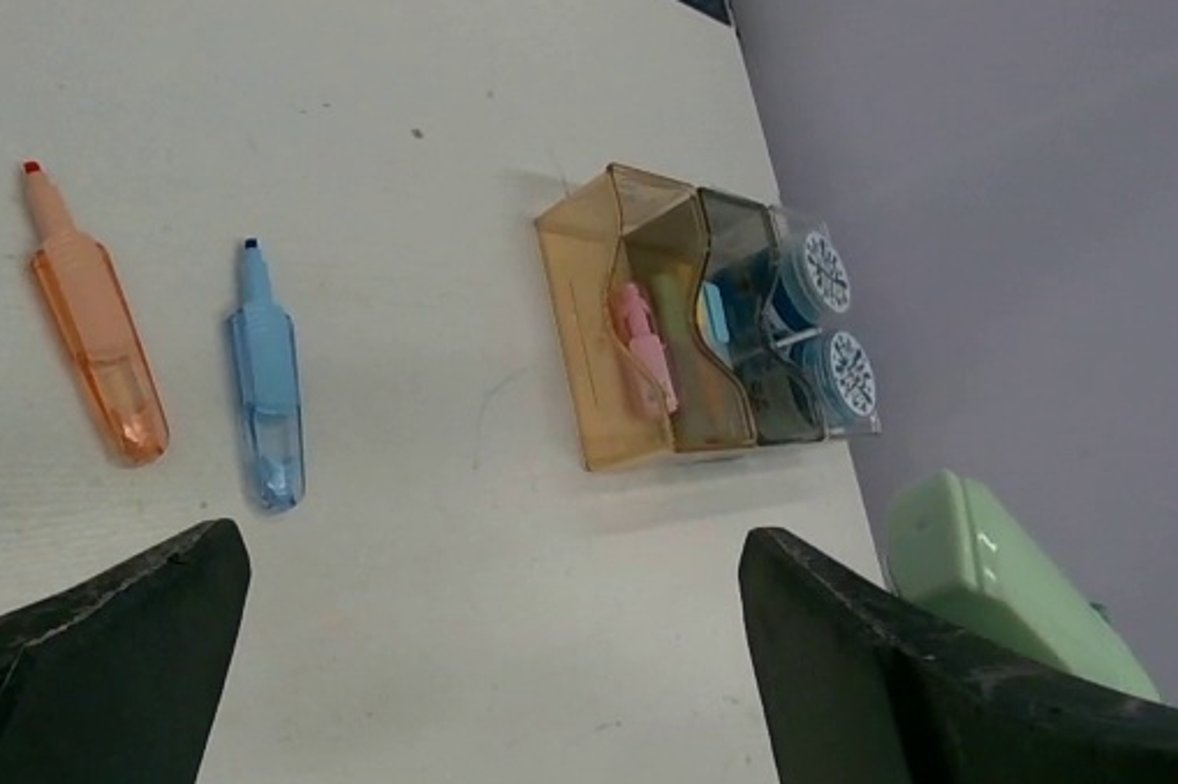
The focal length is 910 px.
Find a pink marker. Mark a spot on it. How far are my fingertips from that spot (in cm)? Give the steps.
Where the fingertips would meet: at (489, 545), depth ≈ 14.9 cm
Pink marker: at (635, 313), depth ≈ 54.9 cm
Forward = object depth - fingertip depth = 54.9 - 14.9 = 40.0 cm
Right of the fingertips ≈ 7.4 cm
Down from the fingertips ≈ -9.5 cm
Straight-line distance = sqrt(forward^2 + right^2 + down^2) = sqrt(40.0^2 + 7.4^2 + (-9.5)^2) = 41.8 cm
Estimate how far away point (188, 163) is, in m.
0.384
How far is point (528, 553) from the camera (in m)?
0.462
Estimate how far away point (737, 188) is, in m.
0.705
